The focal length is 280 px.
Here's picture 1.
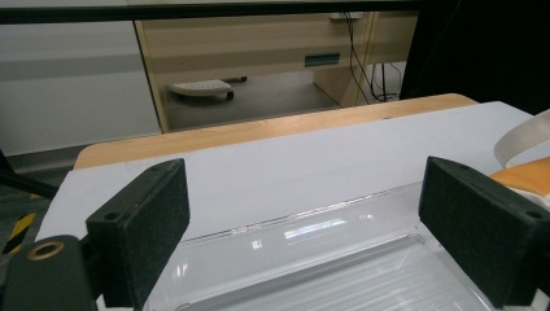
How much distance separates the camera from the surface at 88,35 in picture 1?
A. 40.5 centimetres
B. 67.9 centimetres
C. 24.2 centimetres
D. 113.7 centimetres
D
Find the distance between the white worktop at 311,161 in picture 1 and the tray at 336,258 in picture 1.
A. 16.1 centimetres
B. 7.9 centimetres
A
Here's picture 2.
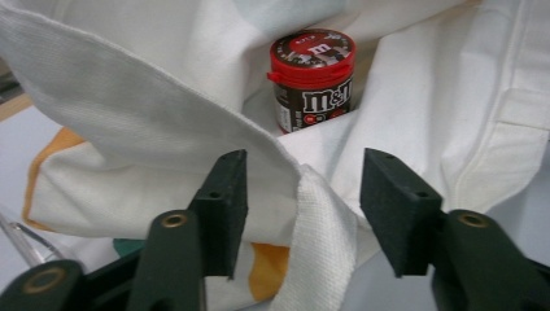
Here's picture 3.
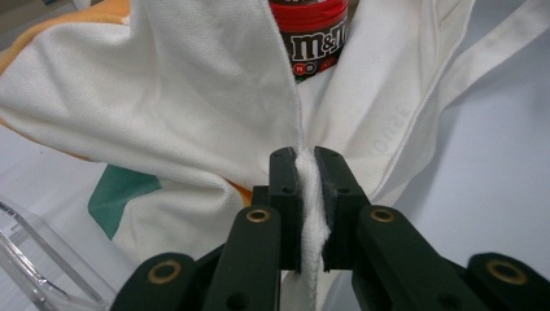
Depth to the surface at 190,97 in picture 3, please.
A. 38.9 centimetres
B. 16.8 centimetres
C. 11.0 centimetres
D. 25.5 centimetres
C
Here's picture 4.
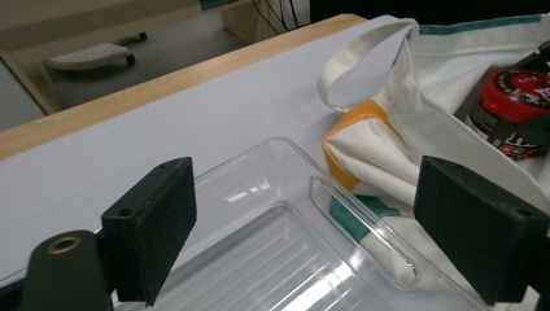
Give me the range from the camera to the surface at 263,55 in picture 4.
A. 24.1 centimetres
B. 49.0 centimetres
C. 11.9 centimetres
B
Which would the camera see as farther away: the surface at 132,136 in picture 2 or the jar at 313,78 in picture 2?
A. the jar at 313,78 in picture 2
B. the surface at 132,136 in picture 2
A
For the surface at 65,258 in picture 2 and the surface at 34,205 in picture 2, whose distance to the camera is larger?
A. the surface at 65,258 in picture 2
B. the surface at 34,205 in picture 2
A
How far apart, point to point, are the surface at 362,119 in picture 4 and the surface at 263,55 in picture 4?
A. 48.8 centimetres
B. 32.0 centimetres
B
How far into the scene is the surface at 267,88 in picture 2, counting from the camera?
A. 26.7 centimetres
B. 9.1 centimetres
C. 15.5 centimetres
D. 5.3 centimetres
A
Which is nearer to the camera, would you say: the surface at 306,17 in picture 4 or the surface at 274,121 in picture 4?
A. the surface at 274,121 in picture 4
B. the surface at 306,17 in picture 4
A
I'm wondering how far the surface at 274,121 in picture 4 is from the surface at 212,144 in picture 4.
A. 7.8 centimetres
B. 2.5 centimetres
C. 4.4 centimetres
A
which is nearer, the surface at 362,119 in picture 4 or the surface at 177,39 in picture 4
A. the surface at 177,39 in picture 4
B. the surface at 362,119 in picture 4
B
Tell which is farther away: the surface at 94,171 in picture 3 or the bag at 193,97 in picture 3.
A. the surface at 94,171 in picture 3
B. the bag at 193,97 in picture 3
A
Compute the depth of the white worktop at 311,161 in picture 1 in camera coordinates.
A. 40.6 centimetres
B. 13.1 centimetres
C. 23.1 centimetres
A
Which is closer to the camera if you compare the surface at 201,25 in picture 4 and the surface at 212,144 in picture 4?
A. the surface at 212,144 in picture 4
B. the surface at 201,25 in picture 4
A
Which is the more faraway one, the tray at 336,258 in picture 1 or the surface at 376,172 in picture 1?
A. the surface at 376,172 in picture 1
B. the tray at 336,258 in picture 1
A
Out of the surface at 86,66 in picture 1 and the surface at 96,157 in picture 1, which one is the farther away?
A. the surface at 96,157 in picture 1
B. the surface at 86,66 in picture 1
B
